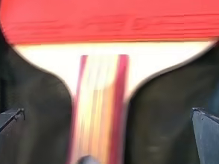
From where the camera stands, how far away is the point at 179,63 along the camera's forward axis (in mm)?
157

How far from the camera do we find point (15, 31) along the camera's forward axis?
0.189 m

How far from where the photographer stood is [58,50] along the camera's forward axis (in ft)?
0.582

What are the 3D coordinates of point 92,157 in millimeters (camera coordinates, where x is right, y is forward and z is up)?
(-8, 144, -38)

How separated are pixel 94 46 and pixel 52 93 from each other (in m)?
0.037

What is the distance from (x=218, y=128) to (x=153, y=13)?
8.9 cm

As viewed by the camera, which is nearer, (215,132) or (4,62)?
(215,132)

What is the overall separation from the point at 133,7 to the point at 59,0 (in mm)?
49

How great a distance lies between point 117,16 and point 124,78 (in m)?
0.041

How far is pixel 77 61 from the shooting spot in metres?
0.171

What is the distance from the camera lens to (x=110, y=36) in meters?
0.172

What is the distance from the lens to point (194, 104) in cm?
14.7

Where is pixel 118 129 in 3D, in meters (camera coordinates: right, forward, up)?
(0.005, 0.149, -0.024)

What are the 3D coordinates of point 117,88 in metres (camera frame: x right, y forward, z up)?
(0.004, 0.156, -0.004)

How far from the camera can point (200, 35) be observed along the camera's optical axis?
0.159 metres

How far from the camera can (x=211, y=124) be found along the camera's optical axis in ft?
0.353

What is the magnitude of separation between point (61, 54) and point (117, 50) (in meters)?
0.035

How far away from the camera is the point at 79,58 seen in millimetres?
171

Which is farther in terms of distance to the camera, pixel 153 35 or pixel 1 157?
pixel 153 35

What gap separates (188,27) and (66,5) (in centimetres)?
7.6

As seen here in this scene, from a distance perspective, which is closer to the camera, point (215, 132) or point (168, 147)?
point (215, 132)
